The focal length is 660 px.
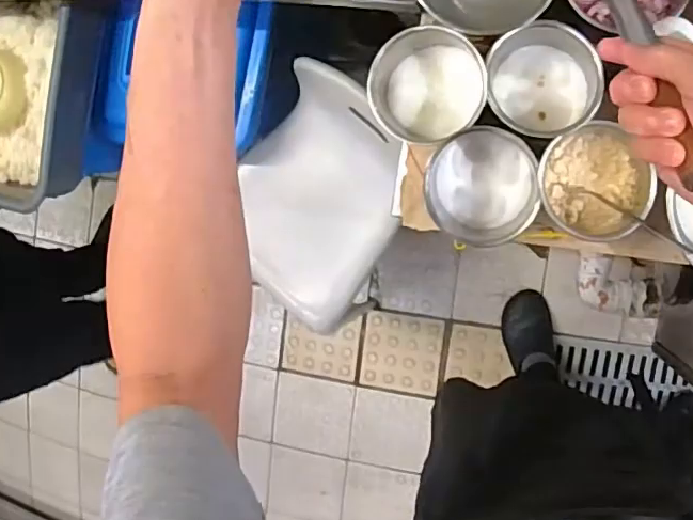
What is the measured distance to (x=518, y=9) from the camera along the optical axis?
67.2cm

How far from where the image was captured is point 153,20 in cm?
35.2

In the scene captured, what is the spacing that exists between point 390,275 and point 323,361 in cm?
26.5

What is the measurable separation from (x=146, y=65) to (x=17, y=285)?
98.6 centimetres

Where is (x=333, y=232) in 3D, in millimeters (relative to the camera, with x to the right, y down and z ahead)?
(-21, -44, 1054)

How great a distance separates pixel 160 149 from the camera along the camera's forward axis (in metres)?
0.371

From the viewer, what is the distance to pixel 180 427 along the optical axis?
354 mm

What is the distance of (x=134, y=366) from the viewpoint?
1.282 feet

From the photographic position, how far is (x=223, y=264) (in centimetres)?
41.0

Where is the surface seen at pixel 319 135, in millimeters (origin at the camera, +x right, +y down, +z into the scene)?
(-46, -202, 1067)

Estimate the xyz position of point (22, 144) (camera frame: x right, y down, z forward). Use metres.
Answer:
(-0.585, -0.190, 1.060)

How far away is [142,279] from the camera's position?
387mm

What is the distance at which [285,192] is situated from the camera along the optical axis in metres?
1.067

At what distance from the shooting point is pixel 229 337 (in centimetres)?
41.9
